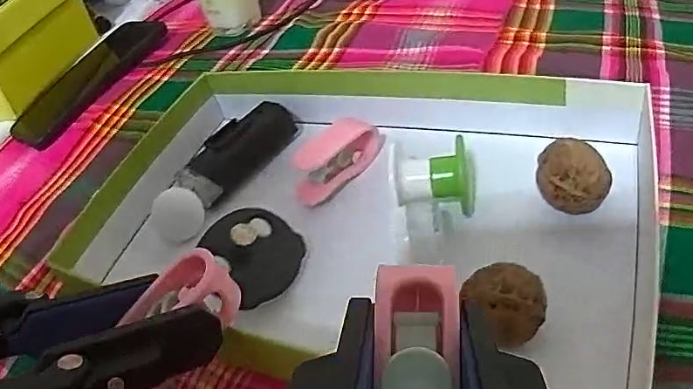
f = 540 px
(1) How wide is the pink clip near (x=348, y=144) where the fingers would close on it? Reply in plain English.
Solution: About 0.026 m.
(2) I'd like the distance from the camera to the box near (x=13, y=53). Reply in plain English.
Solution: Maybe 0.392 m.
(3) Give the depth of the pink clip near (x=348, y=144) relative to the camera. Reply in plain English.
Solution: 0.242 m.
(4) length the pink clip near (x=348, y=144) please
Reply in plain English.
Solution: It comes to about 0.045 m.
